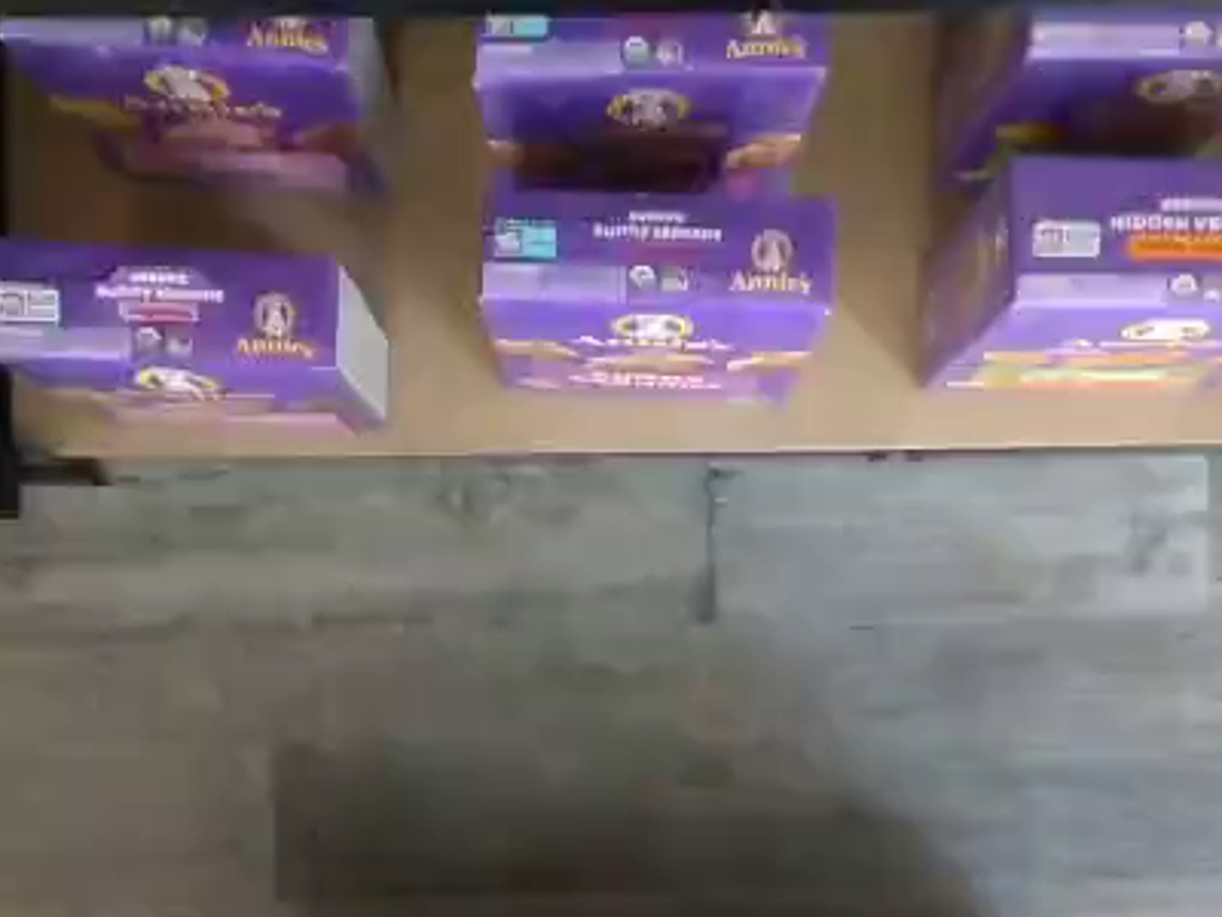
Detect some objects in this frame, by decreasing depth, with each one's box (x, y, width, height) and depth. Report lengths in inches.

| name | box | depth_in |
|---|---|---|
| purple snack box | [0, 18, 388, 172] | 30.6 |
| purple snack box | [474, 12, 354, 184] | 29.8 |
| purple snack box | [483, 193, 351, 207] | 28.4 |

